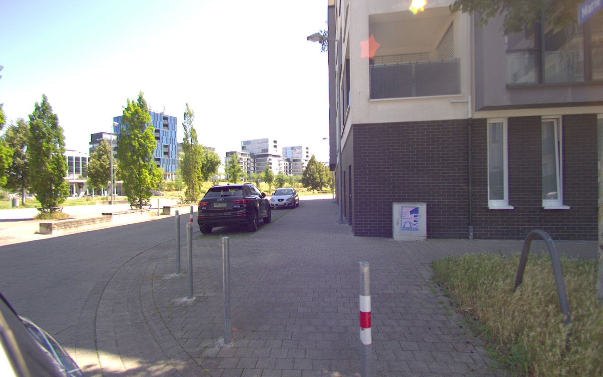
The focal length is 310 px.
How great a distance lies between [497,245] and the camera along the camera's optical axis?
23.7ft

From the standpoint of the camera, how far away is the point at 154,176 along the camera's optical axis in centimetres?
1866

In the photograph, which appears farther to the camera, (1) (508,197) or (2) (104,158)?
(2) (104,158)

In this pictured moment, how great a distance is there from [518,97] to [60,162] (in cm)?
2150

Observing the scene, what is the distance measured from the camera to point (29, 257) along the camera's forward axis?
265 inches

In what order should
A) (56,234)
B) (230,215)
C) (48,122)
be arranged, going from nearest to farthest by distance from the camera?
(230,215)
(56,234)
(48,122)

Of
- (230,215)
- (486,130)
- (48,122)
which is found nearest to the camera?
(486,130)

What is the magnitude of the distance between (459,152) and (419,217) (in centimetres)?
196

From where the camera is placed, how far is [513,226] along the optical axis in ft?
25.5

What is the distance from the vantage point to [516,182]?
7.80 m

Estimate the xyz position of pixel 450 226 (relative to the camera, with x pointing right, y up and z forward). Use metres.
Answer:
(3.94, -0.99, 8.04)

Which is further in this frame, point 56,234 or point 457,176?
point 56,234

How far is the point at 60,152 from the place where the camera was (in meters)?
18.2

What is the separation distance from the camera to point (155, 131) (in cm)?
1951

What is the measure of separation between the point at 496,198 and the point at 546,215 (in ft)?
3.71

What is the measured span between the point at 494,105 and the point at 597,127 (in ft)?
8.22

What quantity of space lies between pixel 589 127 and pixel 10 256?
13609 millimetres

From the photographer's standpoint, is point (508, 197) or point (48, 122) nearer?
point (508, 197)

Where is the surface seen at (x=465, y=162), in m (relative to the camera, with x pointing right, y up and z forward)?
(4.31, 0.62, 8.01)

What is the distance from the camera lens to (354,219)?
886cm

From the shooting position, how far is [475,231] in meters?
7.80

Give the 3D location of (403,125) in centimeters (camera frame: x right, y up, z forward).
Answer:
(281, 160, 828)

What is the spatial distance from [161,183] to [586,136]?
1918 cm
